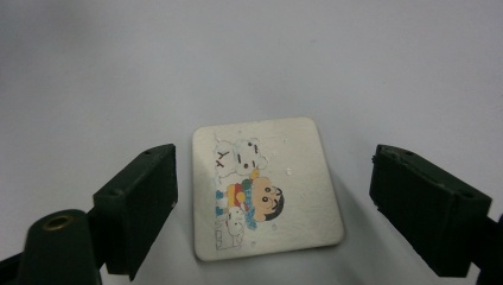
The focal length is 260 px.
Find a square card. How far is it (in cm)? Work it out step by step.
Location: (266, 207)
Endpoints: (193, 195), (330, 179)
Apparent span = sqrt((330 - 193)**2 + (195 - 179)**2) = 138 px
Actual span ~ 5.8 cm
Distance from the camera = focal length * actual span / apparent span = 260 * 5.8 / 138 = 10.9 cm
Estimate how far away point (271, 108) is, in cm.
12.9
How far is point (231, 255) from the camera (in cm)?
9.5
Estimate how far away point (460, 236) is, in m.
0.060
